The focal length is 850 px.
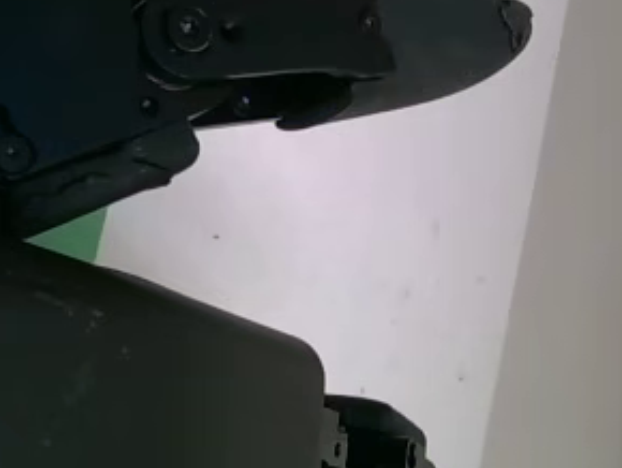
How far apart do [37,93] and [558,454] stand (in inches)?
25.64

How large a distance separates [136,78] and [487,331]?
23.08 inches

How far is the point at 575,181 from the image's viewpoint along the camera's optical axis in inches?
27.44

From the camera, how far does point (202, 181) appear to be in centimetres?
31.4

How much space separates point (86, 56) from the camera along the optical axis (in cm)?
8.4

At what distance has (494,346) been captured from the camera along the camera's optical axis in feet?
2.18

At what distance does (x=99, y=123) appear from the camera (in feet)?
0.28

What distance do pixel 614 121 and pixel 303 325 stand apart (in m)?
0.41

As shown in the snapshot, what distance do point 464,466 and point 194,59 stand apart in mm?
590

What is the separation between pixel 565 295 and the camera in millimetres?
685

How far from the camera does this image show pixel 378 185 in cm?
44.4

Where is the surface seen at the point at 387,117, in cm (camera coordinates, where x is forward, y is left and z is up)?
(44.6, -4.0, 6.2)

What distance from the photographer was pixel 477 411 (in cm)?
64.6

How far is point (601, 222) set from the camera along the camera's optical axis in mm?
690

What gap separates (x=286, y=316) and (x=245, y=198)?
68 mm

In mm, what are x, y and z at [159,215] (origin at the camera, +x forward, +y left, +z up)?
(295, 53, 7)

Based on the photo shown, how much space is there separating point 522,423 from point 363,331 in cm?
27.7

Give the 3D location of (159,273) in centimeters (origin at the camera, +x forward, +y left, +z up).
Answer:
(30.0, 5.4, -1.4)
